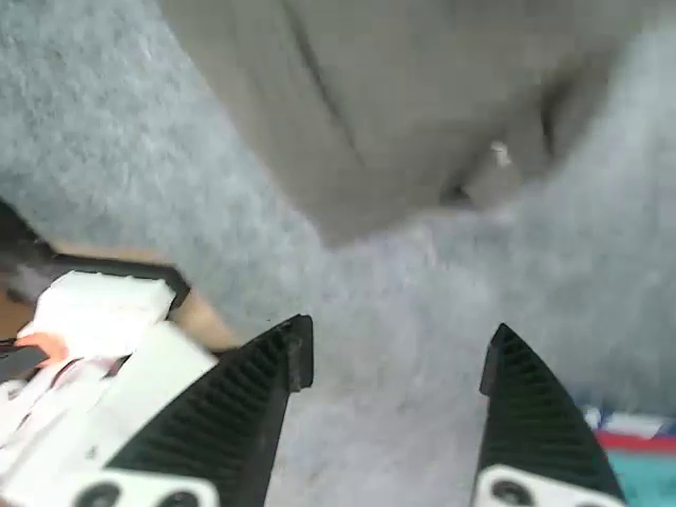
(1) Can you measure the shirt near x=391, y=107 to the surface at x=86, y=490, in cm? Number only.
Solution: 13.0
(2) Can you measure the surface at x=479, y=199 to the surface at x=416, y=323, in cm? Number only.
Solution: 6.4
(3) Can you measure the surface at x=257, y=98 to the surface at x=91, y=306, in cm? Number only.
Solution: 12.2
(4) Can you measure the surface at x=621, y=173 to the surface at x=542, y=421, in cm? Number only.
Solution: 9.9
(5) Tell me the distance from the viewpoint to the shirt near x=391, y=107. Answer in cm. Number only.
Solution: 15.6
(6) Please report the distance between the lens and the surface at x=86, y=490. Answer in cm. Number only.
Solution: 7.0
